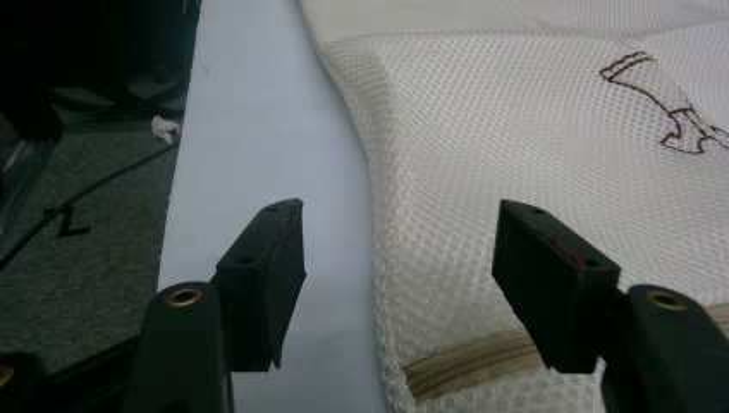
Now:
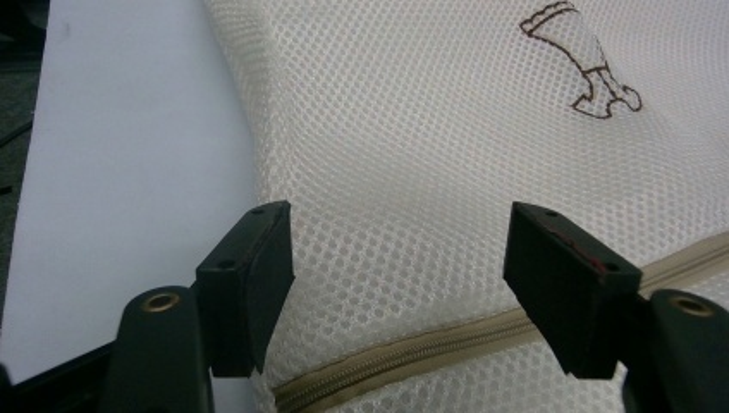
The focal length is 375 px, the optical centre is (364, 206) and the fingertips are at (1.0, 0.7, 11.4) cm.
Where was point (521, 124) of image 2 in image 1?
[612, 156]
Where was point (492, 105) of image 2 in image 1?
[580, 139]
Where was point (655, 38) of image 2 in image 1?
out of view
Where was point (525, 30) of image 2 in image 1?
[605, 76]
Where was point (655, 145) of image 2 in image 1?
out of view
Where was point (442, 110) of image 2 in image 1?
[535, 141]
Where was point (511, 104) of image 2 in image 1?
[598, 138]
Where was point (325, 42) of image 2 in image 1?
[429, 77]
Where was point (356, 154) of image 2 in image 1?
[462, 169]
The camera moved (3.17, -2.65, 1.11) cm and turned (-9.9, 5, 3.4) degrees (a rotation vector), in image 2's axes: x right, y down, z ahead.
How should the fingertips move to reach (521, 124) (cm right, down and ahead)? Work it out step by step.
Match in image 1: (612, 156)
Lens distortion: small
Corrected for the turn = (612, 156) rotated by (9.9, -5, -3.4) degrees = (571, 79)
Parallax in x = 571 - 521 = 50 px
Pixels from centre = 571 - 364 = 207 px
Depth = (focal length * move right - pixels from centre * move ahead) / parallax = (375 * 3.17 - 207 * 1.11) / 50 = (1188.75 - 229.77) / 50 = 958.98 / 50 = 19.2 cm
Right of the camera = (x - centre x) * depth / focal length = (521 - 364) * 19.2 / 375 = 8.0 cm
Down from the camera = (y - centre y) * depth / focal length = (124 - 206) * 19.2 / 375 = -4.2 cm
Offset = (right, down, depth) - fingertips = (8.0, -4.2, 19.2) - (1.0, 0.7, 11.4) = (7.0, -4.9, 7.8) cm
Between the fingers? no
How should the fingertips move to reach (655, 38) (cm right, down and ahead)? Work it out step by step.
Match in image 1: out of view, so can't triangulate
Depth ~ 22.4 cm
Right of the camera ~ 17.6 cm
Down from the camera ~ -10.2 cm
Offset = (right, down, depth) - fingertips = (17.6, -10.2, 22.4) - (1.0, 0.7, 11.4) = (16.6, -10.9, 11.0) cm
Between the fingers? no
